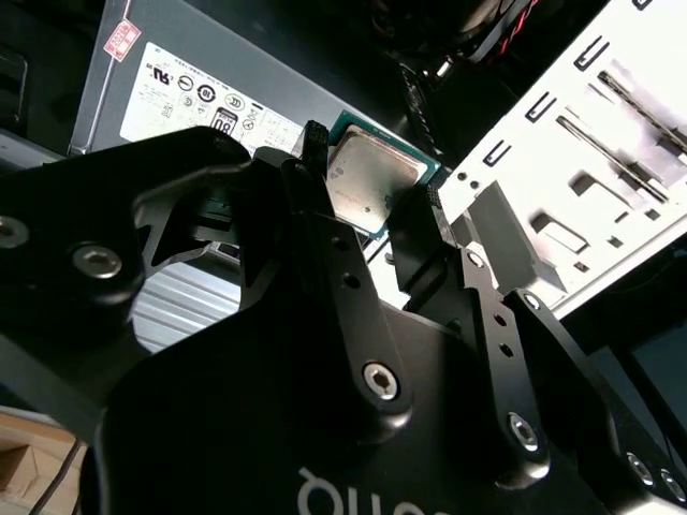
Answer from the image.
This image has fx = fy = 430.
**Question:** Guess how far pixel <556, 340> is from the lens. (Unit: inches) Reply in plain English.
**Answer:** In camera coordinates, pixel <556, 340> has a depth of 4.4 in.

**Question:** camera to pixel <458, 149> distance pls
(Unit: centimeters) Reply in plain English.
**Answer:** Pixel <458, 149> lies at roughly 18.0 cm from the camera.

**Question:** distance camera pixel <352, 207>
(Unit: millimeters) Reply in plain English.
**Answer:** Relative to the camera, pixel <352, 207> sits at a depth of 154 mm.

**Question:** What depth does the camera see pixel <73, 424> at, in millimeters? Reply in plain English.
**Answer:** Pixel <73, 424> has a depth from the camera of 61 mm.

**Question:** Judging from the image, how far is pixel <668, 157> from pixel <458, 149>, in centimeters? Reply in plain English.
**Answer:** Pixel <668, 157> and pixel <458, 149> sit about 28.4 cm from each other.

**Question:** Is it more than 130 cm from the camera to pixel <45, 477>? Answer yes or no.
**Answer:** no

